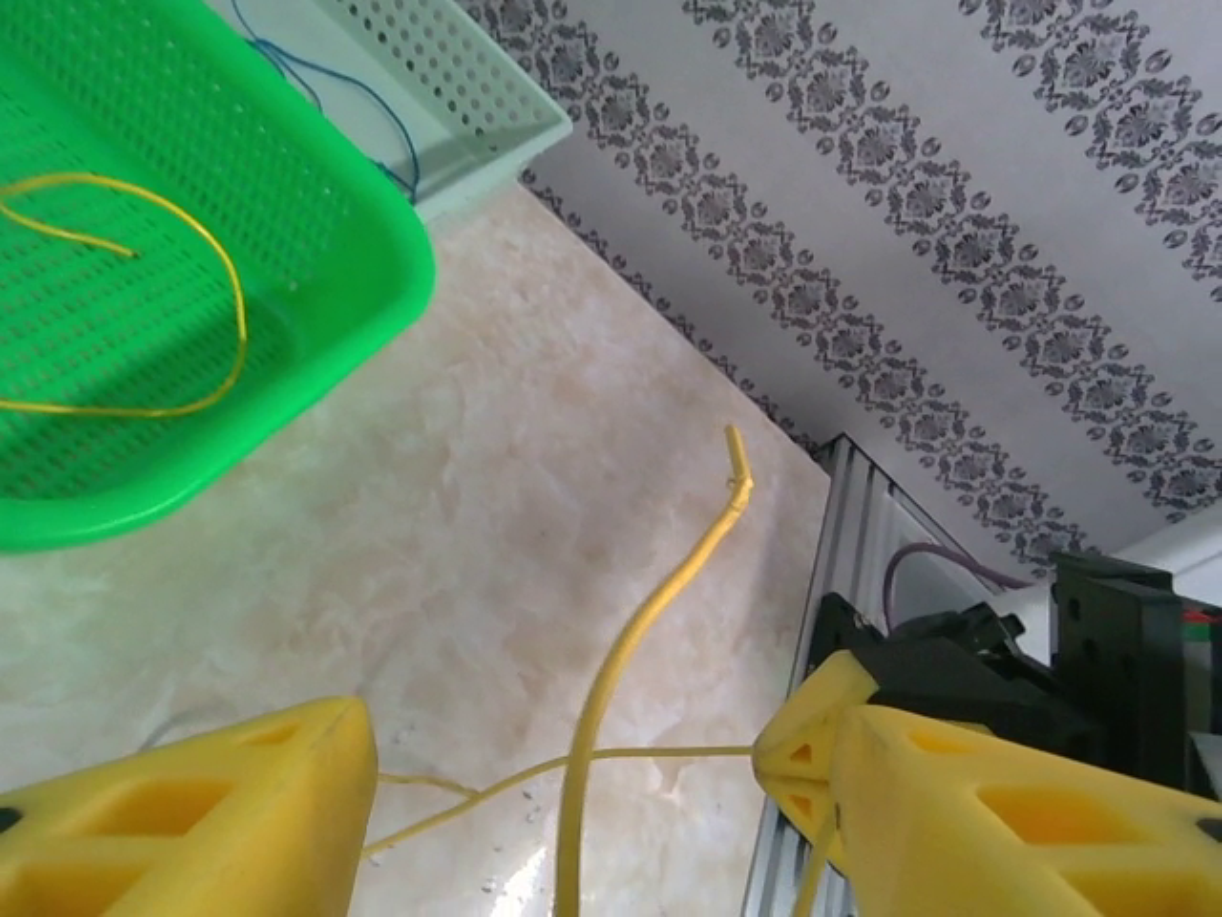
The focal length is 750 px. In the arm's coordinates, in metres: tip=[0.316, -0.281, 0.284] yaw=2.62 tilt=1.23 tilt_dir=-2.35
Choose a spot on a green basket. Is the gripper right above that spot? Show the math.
Green basket: pixel (134, 90)
Going straight down, the gripper lands: below the picture
Gap right in the picture ≈ -0.155 m
Gap up in the picture ≈ 0.357 m
Picture right, in the arm's axes = (cos(yaw), sin(yaw)) = (cos(2.62), sin(2.62)) = (-0.867, 0.498)
Picture up, in the arm's axes = (-sin(yaw), cos(yaw)) = (-0.498, -0.867)
Move = gap right × picture right + gap up × picture up = -0.155 × (-0.867, 0.498) + 0.357 × (-0.498, -0.867) = (-0.043, -0.387) m
Target = tip + move = (0.316, -0.281) + (-0.043, -0.387) = (0.273, -0.668) m
Distance to move = √((-0.043)² + (-0.387)²) = 0.389 m
Lined up (within 0.02 m)? 0.389 ≥ 0.02, so no
